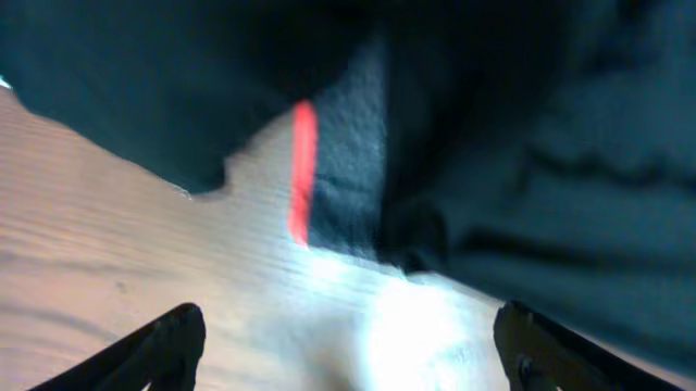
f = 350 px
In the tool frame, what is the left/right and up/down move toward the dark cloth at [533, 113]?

8.5 cm right and 3.5 cm up

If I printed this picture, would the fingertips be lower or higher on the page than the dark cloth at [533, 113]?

lower

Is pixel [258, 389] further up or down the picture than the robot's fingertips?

down

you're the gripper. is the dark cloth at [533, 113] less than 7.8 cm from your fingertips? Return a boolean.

false

